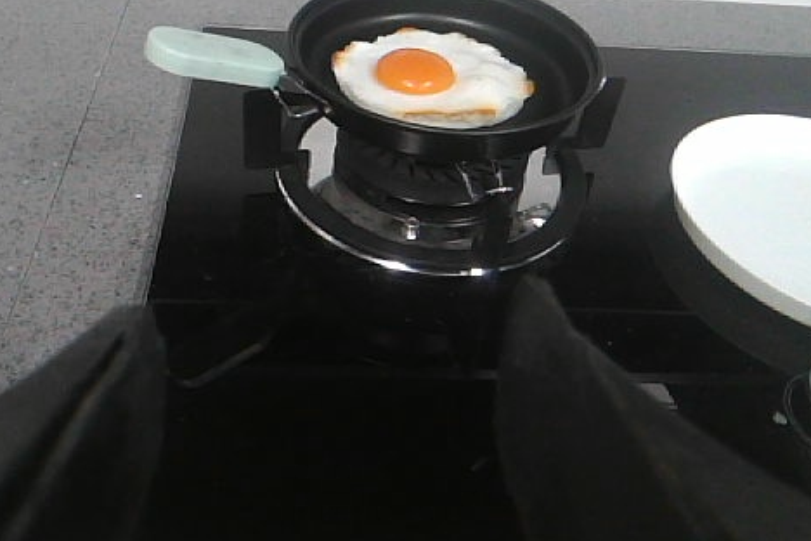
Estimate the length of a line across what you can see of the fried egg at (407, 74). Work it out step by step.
True size ≈ 10.7 cm
Edges: (331, 65), (532, 90)
Apparent size = sqrt((532 - 331)^2 + (90 - 65)^2) = 203 px
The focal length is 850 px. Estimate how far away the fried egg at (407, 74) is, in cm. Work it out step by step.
Depth = focal length * true size / apparent size = 850 * 10.7 / 203 = 44.8 cm
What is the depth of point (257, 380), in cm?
37.1
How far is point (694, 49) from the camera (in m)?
0.66
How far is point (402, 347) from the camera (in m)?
0.39
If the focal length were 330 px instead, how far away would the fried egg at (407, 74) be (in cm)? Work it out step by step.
Depth = focal length * true size / apparent size = 330 * 10.7 / 203 = 17.4 cm
